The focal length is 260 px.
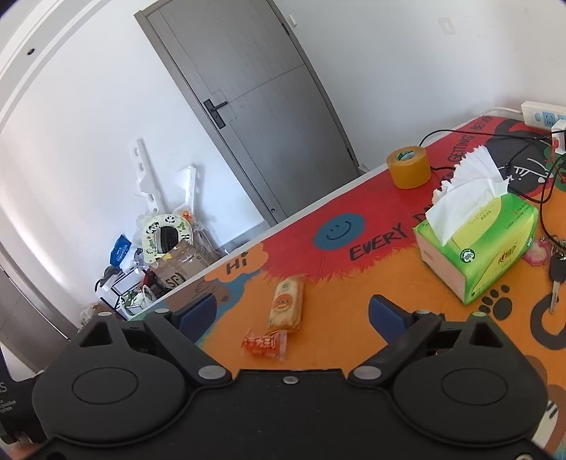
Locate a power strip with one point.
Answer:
(544, 115)

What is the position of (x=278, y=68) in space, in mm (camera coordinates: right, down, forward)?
(-79, -1124, 1544)

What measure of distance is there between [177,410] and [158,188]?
1.960 metres

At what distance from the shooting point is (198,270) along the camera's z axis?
1761 mm

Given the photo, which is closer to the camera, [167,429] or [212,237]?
[167,429]

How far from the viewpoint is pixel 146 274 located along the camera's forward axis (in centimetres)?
180.0

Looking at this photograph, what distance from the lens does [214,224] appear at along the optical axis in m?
1.964

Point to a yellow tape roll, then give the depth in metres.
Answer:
(408, 167), 0.410 metres

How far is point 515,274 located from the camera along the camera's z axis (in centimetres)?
21.3

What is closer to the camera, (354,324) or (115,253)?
(354,324)

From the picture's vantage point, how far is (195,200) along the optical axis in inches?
72.26

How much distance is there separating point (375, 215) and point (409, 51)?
2.210 feet

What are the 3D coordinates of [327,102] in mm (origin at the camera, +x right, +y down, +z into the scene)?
(261, -929, 1705)

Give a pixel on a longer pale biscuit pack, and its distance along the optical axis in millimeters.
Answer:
(285, 306), 334 millimeters

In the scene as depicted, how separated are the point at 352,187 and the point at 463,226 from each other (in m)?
0.325

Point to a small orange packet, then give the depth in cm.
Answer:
(264,343), 30.3 cm

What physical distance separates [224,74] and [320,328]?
1733mm

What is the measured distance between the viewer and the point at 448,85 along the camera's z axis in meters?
0.607

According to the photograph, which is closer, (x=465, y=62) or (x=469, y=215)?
(x=469, y=215)

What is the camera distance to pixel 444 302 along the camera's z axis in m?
0.248

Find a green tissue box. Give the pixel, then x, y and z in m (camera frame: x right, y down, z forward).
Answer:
(478, 244), at (0.178, 0.010, 0.206)

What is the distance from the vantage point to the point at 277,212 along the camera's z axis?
2.034 m
